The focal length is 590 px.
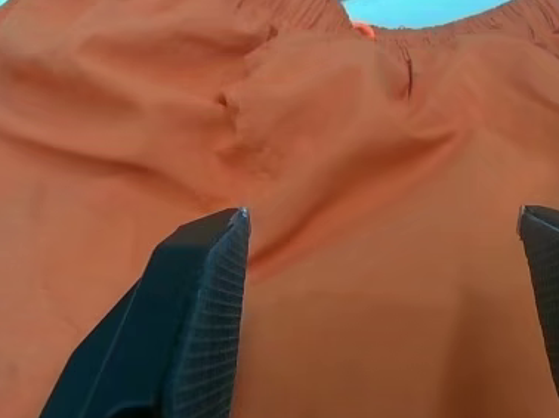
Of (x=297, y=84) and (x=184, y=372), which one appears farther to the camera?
(x=297, y=84)

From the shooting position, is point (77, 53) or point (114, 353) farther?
point (77, 53)

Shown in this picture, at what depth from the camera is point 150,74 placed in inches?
9.07

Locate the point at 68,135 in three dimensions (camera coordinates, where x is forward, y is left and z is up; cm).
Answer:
(23.2, 8.0, 2.9)

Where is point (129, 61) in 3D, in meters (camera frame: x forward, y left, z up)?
(0.231, 0.058, 0.058)

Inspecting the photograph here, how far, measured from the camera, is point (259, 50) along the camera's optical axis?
0.745 ft

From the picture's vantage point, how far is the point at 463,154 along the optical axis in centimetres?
18.4

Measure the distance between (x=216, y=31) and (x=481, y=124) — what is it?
0.108m

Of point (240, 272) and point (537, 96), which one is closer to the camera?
point (240, 272)

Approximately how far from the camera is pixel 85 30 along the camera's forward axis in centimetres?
23.8

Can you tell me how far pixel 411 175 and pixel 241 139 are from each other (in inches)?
2.37

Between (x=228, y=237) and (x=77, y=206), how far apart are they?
14.1 centimetres

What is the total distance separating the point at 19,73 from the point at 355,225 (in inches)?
6.35

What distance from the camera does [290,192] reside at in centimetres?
18.2

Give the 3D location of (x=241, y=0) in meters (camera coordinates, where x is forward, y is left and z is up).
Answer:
(0.244, 0.016, 0.088)

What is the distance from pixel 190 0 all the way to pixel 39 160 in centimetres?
8.8

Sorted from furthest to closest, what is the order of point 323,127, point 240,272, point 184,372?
point 323,127, point 240,272, point 184,372

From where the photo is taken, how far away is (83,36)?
0.772 feet

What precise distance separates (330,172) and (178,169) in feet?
0.195

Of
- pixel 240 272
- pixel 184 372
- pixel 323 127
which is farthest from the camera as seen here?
pixel 323 127

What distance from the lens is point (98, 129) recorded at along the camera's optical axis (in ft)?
0.749

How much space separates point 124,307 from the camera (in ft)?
0.239

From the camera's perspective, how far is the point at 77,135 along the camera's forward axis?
23.1 cm
